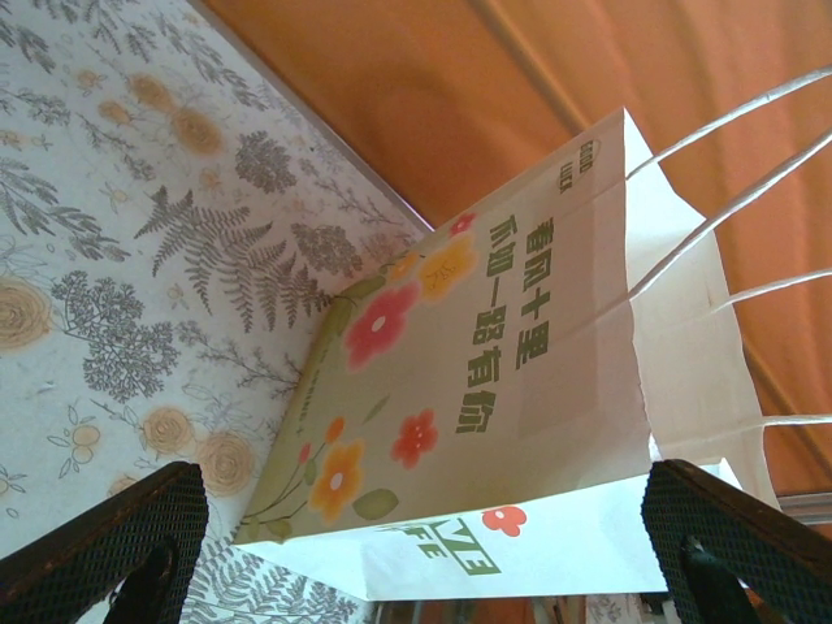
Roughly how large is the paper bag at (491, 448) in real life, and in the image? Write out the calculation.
Physical size ≈ 30.4 cm
Endpoints: (304, 573), (727, 291)
Size in pixels = √((727 - 304)² + (573 - 291)²) = 508 px
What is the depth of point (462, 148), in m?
0.528
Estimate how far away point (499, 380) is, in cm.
21.5
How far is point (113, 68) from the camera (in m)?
0.362
